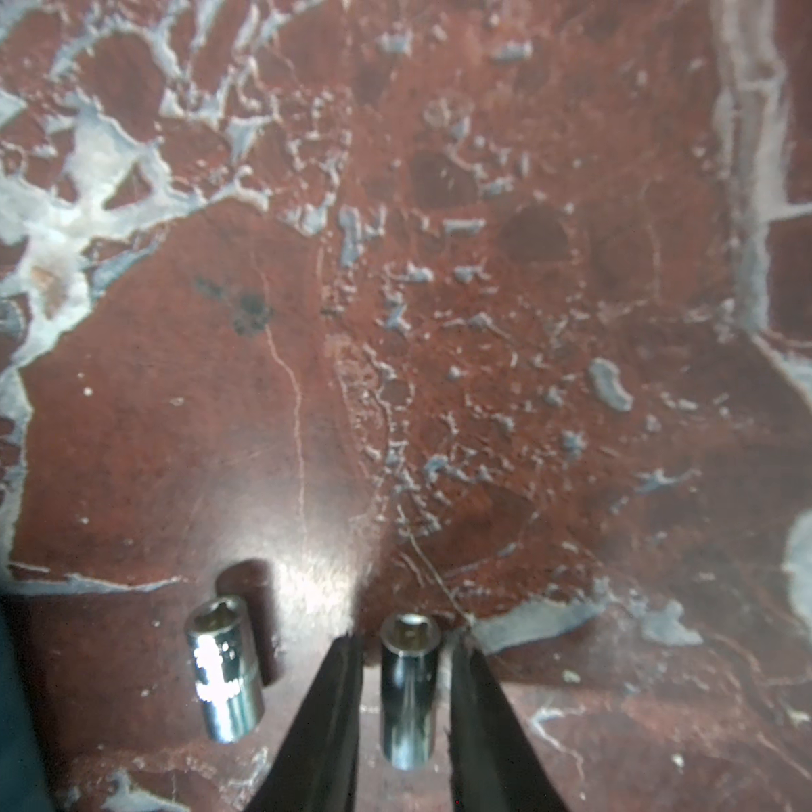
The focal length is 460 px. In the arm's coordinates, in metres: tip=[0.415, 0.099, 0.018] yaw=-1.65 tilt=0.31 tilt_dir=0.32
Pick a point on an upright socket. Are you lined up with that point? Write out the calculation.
Upright socket: at (409, 695)
Going straight down, the gripper lands at: (405, 659)
Error right in the picture ≈ 0.002 m
Error up in the picture ≈ -0.001 m
Picture right, in the arm's axes = (cos(yaw), sin(yaw)) = (cos(-1.65), sin(-1.65)) = (-0.079, -0.997)
Picture up, in the arm's axes = (-sin(yaw), cos(yaw)) = (0.997, -0.079)
Move = error right * picture right + error up * picture up = 0.002 * (-0.079, -0.997) + (-0.001) * (0.997, -0.079) = (-0.001, -0.002) m
Target = tip + move = (0.415, 0.099) + (-0.001, -0.002) = (0.414, 0.097) m
Distance to move = sqrt((-0.001)^2 + (-0.002)^2) = 0.002 m
Lined up (within 0.02 m)? 0.002 < 0.02, so yes
